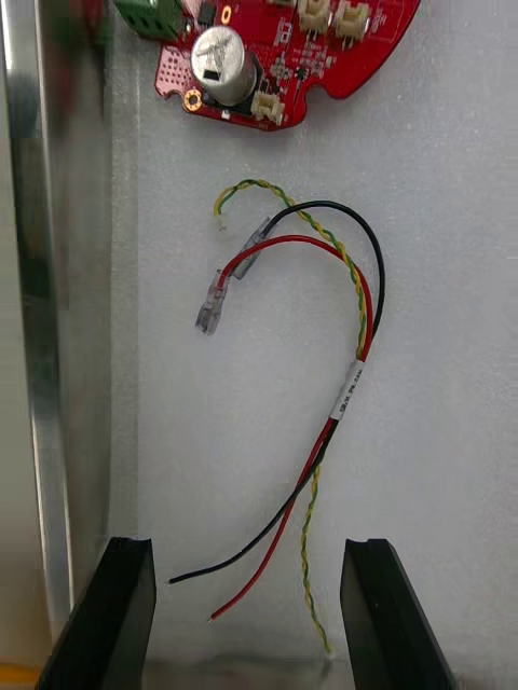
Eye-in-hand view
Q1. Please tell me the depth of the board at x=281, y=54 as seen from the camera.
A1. 0.127 m.

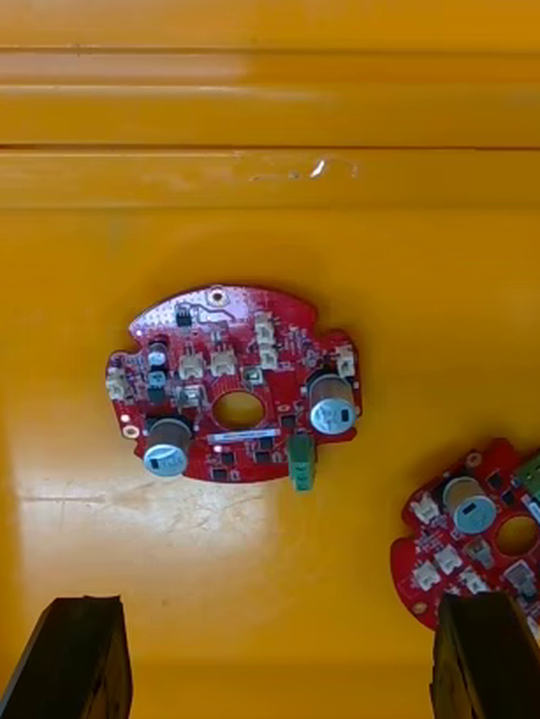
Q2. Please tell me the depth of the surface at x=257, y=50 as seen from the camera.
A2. 0.212 m.

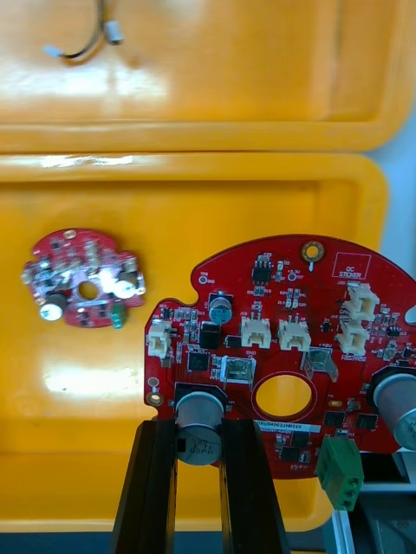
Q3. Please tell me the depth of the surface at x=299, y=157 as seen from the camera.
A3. 0.187 m.

